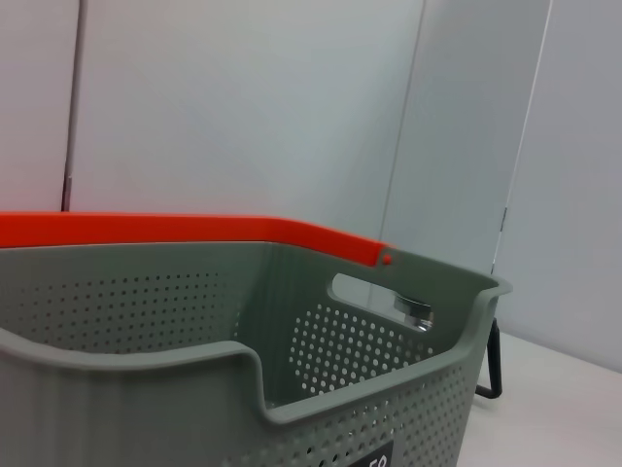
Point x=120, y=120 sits 18in from the camera.
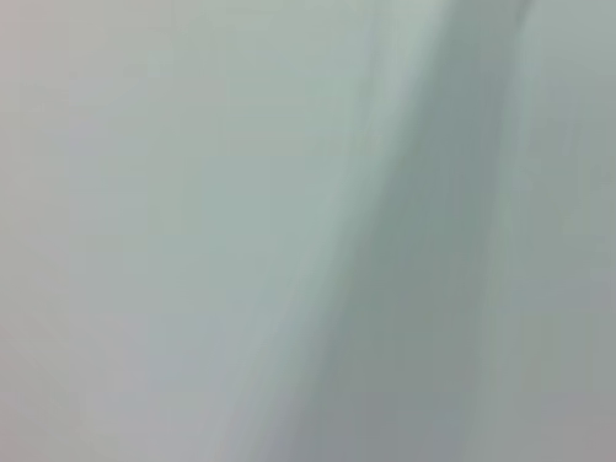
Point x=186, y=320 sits 18in from the camera.
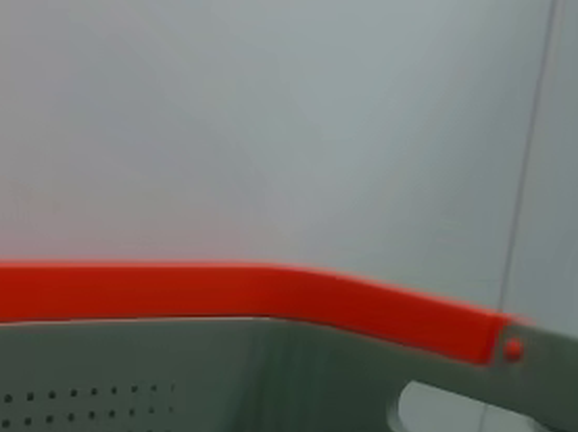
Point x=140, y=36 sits 21in from the camera.
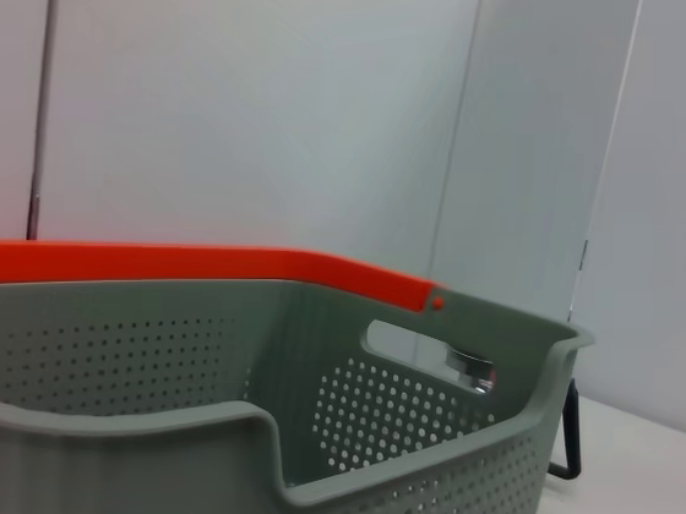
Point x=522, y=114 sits 32in from the camera.
